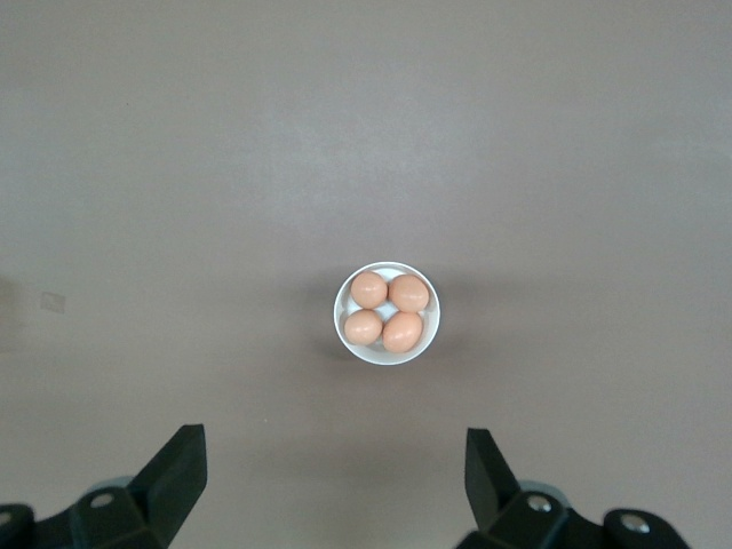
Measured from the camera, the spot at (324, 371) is 55.9 centimeters away.
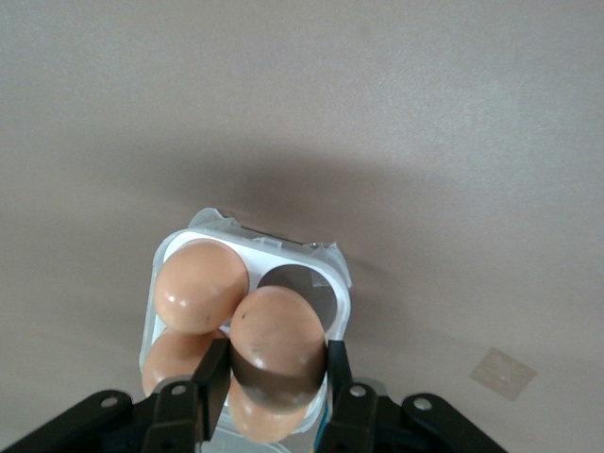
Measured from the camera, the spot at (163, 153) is 20.7 centimeters away.
